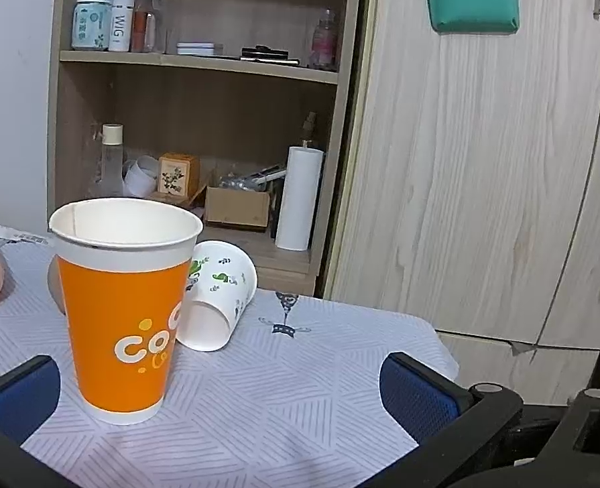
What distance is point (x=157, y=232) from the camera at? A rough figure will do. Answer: About 31 centimetres.
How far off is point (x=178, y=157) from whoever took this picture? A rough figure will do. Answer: It's 97 centimetres away.
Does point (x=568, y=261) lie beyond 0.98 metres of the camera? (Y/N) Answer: N
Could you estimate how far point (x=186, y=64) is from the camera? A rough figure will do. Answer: 73 centimetres.
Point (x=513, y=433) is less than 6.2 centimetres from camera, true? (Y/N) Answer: N
